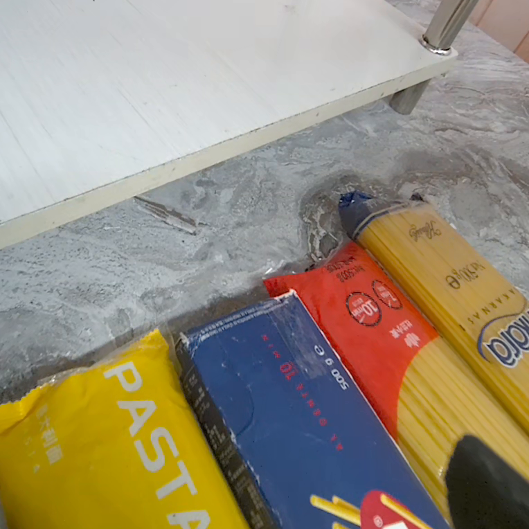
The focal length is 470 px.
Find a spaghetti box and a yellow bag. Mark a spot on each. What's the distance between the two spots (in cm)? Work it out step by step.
Spaghetti box: at (350, 526), depth ≈ 17.8 cm
Yellow bag: at (124, 518), depth ≈ 17.2 cm
Gap in the image plane ≈ 8.6 cm
Depth gap = 17.8 - 17.2 = 0.6 cm
Straight-line distance = √(gap in the image plane² + depth gap²) = √(8.6² + 0.6²) = 8.6 cm
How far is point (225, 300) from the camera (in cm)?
27.6
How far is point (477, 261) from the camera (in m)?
0.317
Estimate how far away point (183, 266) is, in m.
0.284
